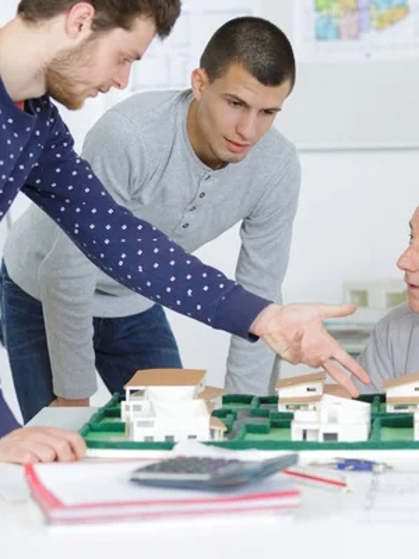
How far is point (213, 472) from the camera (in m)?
1.242
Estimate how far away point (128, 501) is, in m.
1.210
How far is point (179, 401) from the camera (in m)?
1.524
